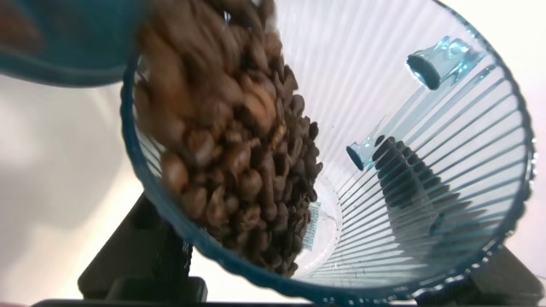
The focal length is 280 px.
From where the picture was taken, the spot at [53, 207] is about 18 centimetres away.
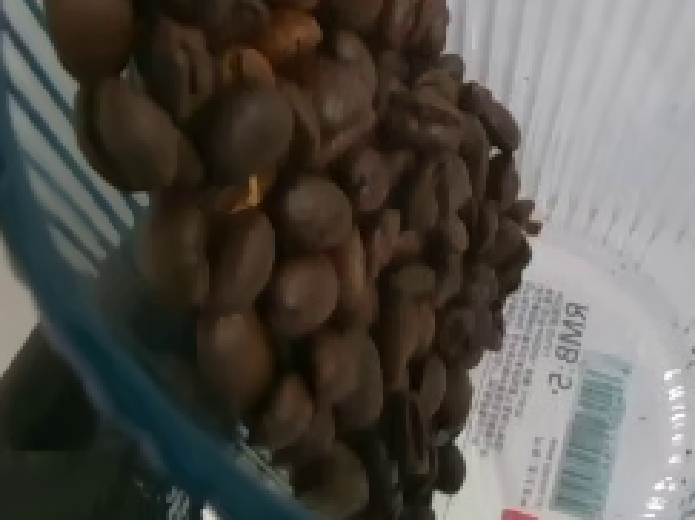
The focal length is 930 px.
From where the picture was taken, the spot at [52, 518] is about 8 centimetres away.
